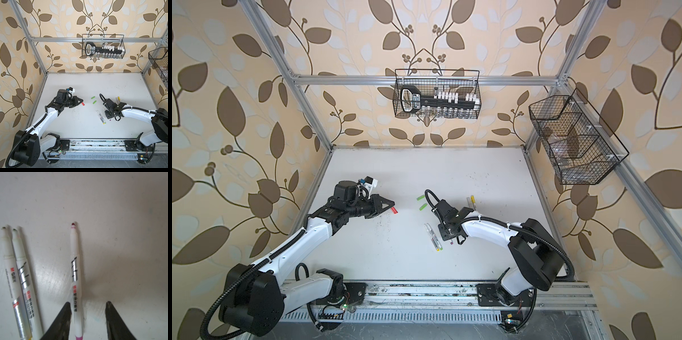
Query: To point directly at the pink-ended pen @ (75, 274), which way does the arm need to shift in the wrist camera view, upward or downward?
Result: up
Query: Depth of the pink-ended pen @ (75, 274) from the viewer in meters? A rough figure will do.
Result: 0.11 m
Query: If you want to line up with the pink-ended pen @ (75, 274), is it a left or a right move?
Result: left
